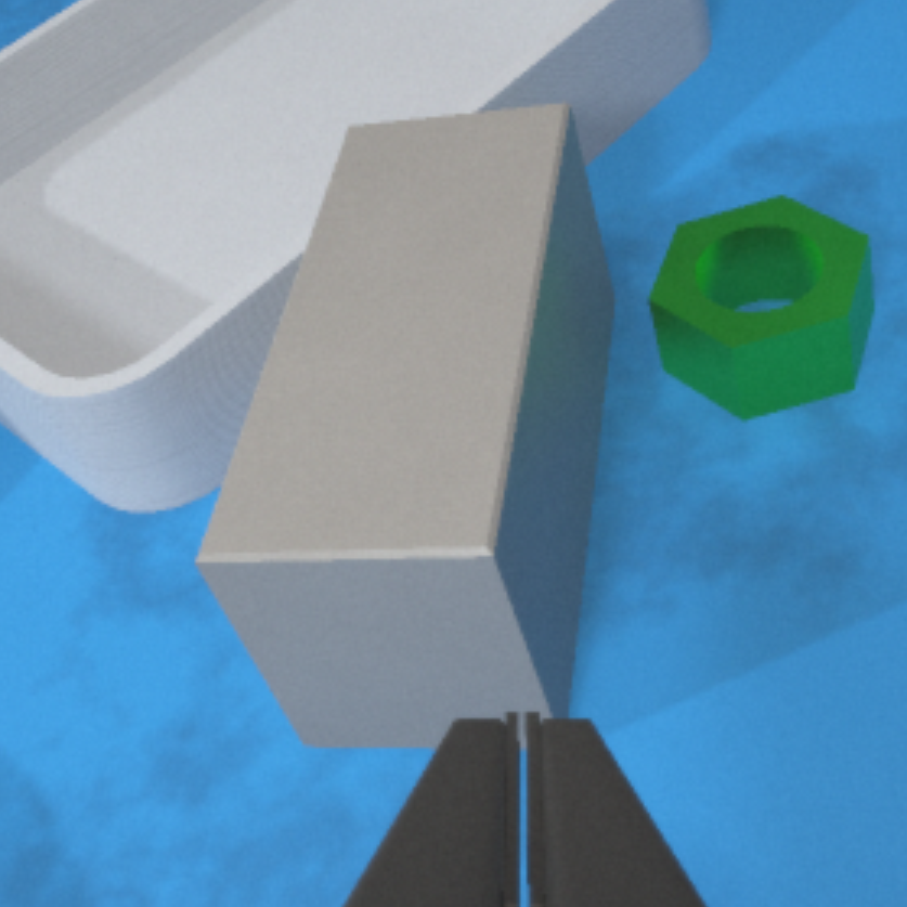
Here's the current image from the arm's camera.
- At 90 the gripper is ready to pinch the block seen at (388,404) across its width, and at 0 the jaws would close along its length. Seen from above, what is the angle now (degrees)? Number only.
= 82
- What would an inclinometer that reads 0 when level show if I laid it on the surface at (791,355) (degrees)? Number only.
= 90
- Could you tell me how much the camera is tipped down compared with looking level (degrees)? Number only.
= 46
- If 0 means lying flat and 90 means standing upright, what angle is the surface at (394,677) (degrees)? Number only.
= 90
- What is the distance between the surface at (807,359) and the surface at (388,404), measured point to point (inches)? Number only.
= 3.5
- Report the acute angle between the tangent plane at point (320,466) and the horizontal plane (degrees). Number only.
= 0
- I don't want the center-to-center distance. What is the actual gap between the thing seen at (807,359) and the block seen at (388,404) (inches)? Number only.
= 0.4
